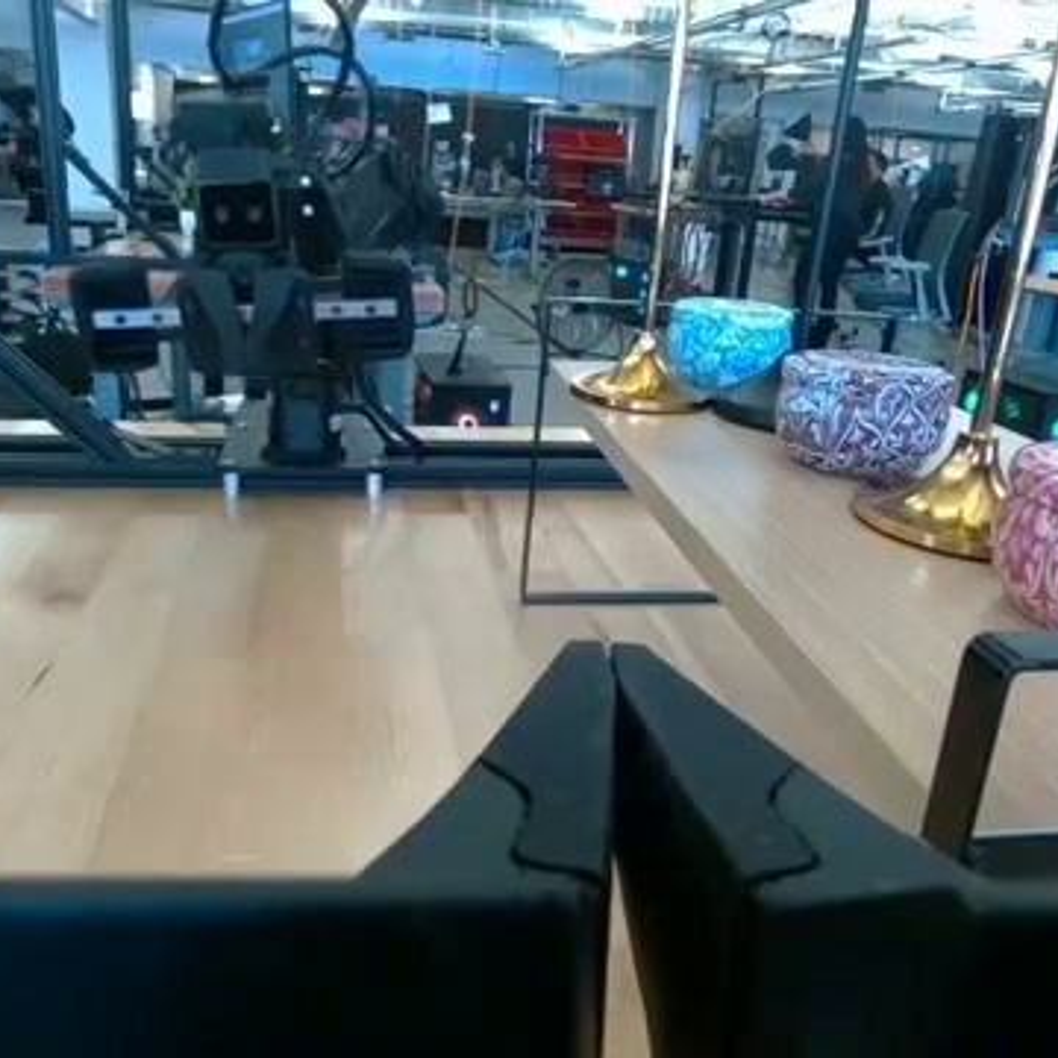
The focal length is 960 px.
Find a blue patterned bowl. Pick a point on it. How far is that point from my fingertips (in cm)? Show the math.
Where the fingertips would meet: at (617, 688), depth ≈ 10.9 cm
Blue patterned bowl: at (727, 336), depth ≈ 45.3 cm
Forward = object depth - fingertip depth = 45.3 - 10.9 = 34.4 cm
Right of the fingertips ≈ 8.6 cm
Down from the fingertips ≈ -10.8 cm
Straight-line distance = √(forward² + right² + down²) = √(34.4² + 8.6² + (-10.8)²) = 37.1 cm
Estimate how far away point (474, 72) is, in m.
3.642
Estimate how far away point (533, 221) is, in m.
3.862
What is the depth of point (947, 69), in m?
4.078
